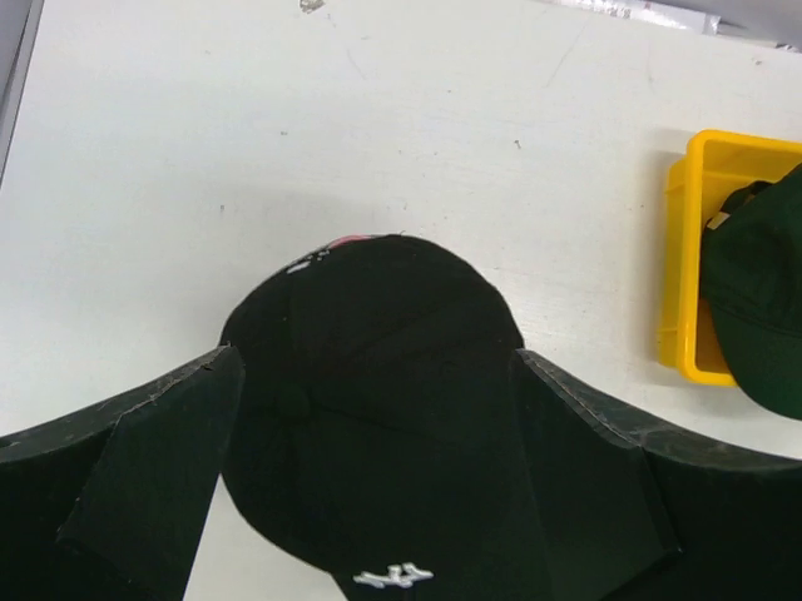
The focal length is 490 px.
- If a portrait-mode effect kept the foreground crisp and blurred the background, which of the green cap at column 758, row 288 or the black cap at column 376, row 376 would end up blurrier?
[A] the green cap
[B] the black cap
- [A] the green cap
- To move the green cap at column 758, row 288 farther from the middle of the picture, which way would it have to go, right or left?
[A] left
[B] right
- [B] right
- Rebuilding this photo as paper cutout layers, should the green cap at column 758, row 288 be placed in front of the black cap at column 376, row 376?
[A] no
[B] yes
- [A] no
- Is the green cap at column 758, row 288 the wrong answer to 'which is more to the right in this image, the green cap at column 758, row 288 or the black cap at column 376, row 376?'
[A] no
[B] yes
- [A] no
